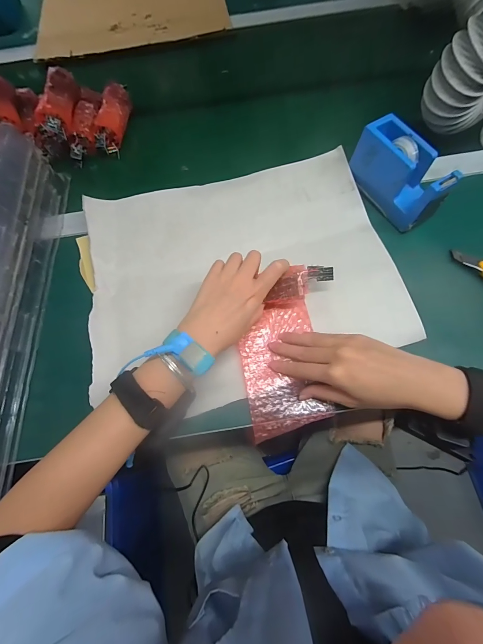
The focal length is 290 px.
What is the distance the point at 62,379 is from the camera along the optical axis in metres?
0.403

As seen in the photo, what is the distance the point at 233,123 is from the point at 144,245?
324 millimetres

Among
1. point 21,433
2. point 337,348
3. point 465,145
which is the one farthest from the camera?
point 465,145

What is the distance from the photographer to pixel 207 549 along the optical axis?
467mm

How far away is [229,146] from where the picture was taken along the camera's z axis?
56.5 cm

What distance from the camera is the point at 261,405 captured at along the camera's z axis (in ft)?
1.085

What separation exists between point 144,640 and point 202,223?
418 mm

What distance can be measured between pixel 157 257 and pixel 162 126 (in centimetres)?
28.7

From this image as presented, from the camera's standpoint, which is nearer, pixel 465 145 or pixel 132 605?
pixel 132 605

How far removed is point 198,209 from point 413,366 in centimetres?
33.7

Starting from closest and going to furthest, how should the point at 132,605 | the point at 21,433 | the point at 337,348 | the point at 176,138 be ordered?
the point at 132,605 < the point at 337,348 < the point at 21,433 < the point at 176,138

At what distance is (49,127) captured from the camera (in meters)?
0.438

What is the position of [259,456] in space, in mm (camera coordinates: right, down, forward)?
(39, 282, 611)

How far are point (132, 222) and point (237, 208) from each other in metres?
0.152

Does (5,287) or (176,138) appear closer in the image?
(5,287)

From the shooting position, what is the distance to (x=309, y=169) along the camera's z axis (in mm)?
441

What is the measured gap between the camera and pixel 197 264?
40.4cm

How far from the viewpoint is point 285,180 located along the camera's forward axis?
442 mm

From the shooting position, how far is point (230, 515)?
0.471 m

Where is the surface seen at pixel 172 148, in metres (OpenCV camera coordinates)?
(-0.127, -0.323, 0.543)

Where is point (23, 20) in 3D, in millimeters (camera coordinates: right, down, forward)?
(-505, -698, 676)

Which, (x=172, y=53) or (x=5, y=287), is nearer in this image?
(x=5, y=287)

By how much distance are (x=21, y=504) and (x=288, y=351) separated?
27.5 centimetres
